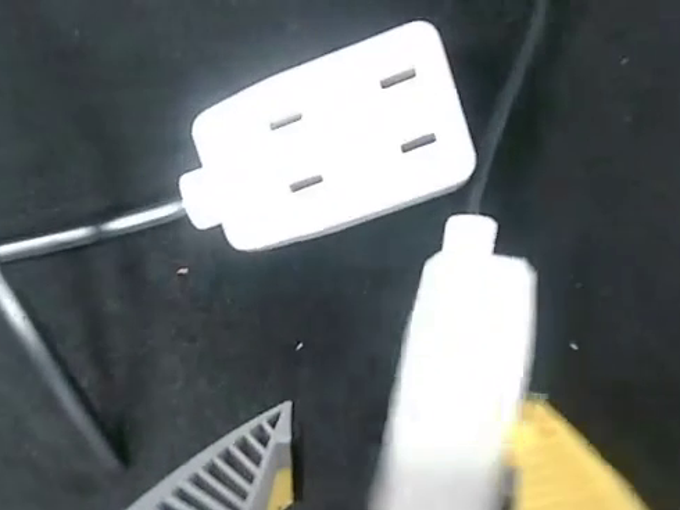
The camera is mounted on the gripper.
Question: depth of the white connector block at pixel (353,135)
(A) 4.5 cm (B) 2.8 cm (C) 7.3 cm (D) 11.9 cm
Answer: (D) 11.9 cm

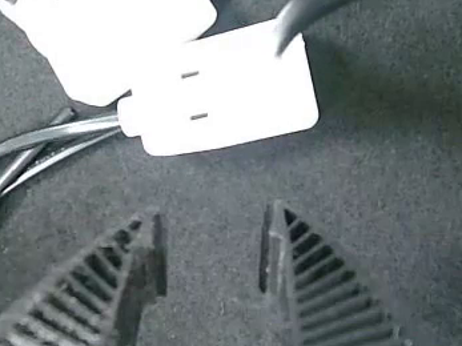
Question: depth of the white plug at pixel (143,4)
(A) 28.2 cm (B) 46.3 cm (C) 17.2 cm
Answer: (C) 17.2 cm

